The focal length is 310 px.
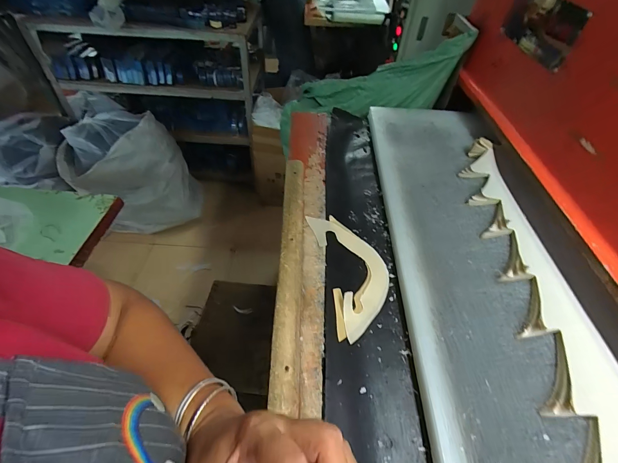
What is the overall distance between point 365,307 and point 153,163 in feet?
4.815

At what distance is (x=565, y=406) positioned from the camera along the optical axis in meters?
0.398

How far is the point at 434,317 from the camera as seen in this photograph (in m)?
0.505

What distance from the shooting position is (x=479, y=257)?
1.923ft

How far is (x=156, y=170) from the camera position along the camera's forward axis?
1594 mm

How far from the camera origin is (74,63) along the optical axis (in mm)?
1413

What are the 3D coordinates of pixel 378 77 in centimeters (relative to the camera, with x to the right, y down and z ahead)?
(22.8, -50.3, 100.6)

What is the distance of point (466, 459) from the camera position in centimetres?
37.5

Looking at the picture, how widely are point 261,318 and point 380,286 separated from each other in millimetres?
1013

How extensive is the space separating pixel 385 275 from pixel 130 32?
4.582 ft

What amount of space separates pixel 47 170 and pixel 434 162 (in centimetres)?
175.2

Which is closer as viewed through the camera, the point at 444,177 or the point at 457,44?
the point at 444,177

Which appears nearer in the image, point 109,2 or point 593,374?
point 593,374

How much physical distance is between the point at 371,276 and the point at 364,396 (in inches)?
8.38

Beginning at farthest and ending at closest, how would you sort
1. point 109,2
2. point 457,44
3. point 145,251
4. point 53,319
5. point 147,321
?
point 145,251 > point 109,2 > point 457,44 > point 147,321 > point 53,319

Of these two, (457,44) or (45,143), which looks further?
(45,143)

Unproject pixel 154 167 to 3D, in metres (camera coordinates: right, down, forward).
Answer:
(-0.801, -0.331, 1.596)

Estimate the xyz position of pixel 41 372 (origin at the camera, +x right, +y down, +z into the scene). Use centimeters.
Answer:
(-15.0, 7.9, 17.3)

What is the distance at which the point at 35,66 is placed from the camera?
1.496 m

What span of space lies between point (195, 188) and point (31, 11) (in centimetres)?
100.8

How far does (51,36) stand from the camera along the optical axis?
4.413ft

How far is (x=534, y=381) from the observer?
438 millimetres

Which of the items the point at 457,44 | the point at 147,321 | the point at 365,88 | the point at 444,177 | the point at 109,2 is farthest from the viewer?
the point at 109,2
